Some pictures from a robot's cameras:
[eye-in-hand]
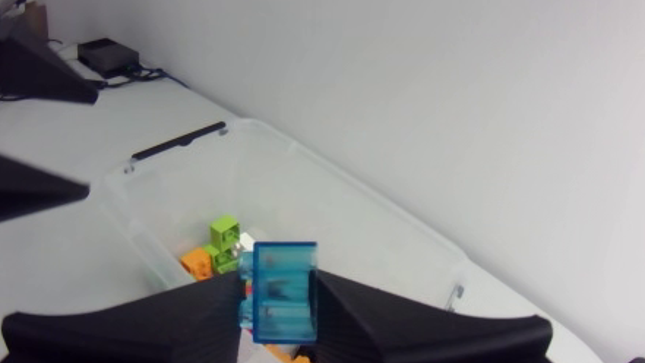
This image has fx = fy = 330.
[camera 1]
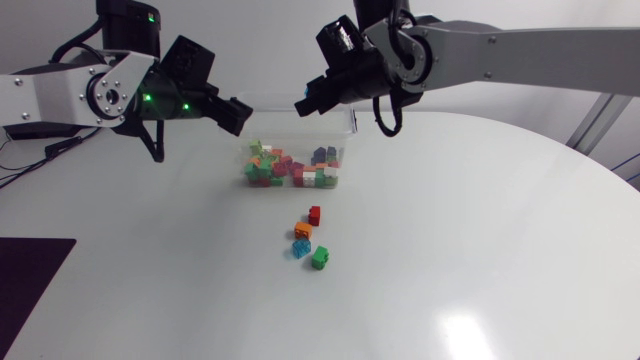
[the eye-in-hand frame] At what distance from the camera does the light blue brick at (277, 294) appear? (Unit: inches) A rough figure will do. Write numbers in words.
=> Four inches.
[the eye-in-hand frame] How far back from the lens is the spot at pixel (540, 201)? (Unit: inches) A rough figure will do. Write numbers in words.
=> Eighteen inches.
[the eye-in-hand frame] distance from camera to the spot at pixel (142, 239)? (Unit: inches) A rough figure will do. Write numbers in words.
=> Eight inches.
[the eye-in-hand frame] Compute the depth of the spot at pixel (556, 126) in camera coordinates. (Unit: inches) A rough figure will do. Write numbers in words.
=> Fifteen inches.
